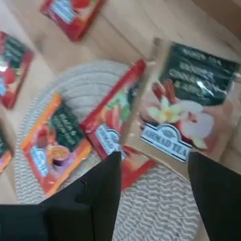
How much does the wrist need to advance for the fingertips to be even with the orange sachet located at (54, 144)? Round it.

3 inches

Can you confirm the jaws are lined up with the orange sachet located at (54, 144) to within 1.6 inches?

no

